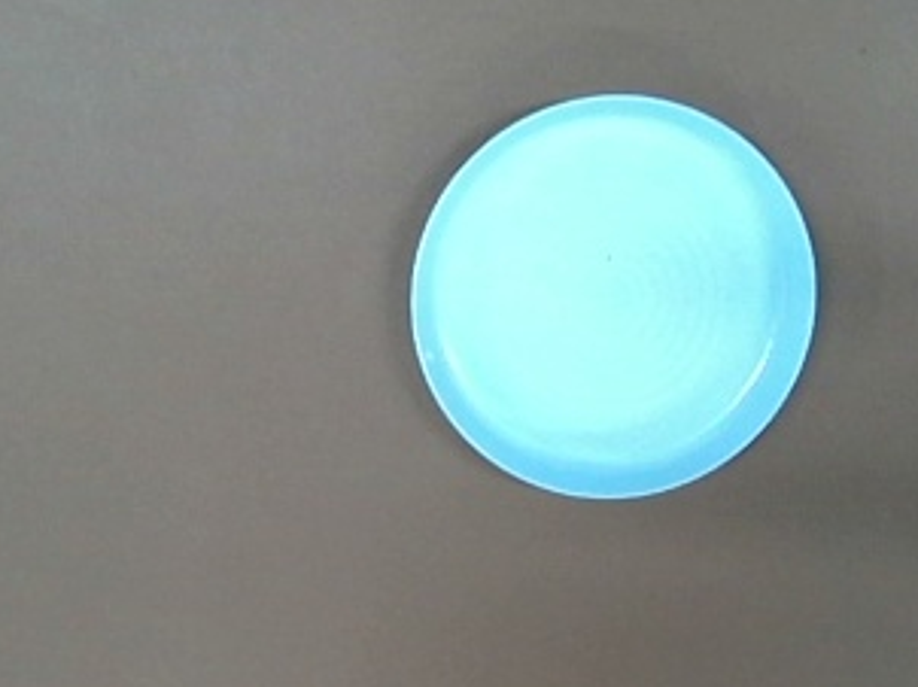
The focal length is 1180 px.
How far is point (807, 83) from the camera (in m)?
0.528
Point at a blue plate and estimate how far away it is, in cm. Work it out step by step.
Pixel: (612, 296)
Endpoints: (411, 297), (816, 297)
Span in the image = 816 - 411 = 405 px
Physical span ≈ 18.6 cm
Distance = focal length * physical span / span in the image = 1180 * 18.6 / 405 = 54.2 cm
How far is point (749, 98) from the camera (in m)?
0.531
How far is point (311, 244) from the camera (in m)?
0.557
